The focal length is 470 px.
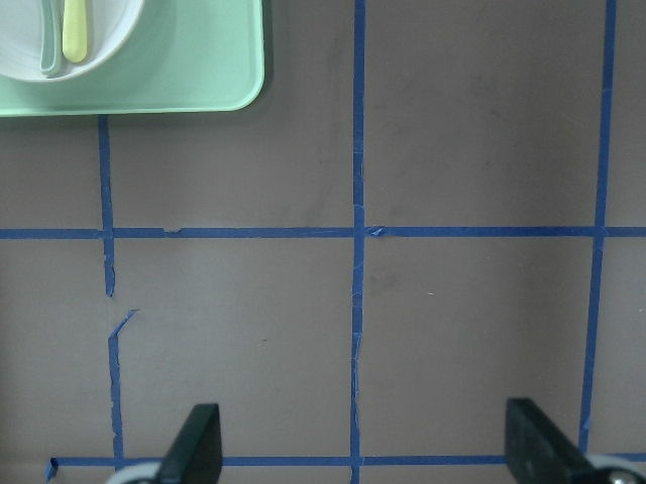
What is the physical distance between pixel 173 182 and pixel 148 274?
0.095 metres

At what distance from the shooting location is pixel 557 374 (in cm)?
47.8

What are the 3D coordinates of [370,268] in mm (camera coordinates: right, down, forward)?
(46, 25, 463)

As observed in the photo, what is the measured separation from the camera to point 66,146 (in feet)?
1.462

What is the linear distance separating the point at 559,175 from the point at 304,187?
9.74 inches

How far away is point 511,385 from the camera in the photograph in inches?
18.85

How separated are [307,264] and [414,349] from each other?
0.138 m

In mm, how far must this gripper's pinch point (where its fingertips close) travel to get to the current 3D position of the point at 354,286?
305

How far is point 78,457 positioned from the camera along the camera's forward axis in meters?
0.483

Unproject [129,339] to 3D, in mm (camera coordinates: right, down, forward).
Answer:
(-195, 96, 469)

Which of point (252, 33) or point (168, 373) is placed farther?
point (168, 373)

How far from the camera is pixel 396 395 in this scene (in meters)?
0.479

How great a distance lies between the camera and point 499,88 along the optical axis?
0.443 m

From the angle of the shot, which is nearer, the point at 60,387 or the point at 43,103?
the point at 43,103

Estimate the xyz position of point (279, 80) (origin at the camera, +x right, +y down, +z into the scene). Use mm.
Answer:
(-42, -154, 440)

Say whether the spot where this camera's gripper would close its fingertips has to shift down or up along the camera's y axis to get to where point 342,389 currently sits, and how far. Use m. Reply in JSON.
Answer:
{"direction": "down", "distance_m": 0.091}

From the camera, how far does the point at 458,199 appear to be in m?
0.455

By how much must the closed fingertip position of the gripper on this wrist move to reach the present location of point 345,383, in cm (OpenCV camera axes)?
(1.0, 8.5, 31.6)

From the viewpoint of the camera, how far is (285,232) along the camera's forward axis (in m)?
0.457

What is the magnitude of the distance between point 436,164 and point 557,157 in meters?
0.117

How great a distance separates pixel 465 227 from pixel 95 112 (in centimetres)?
36.6

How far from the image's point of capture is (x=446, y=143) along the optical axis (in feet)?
1.472

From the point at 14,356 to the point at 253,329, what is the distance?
0.797ft

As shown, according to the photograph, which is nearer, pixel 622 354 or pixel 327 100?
pixel 327 100

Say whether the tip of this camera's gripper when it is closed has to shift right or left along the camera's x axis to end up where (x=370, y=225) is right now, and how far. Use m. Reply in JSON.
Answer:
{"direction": "right", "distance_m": 0.033}
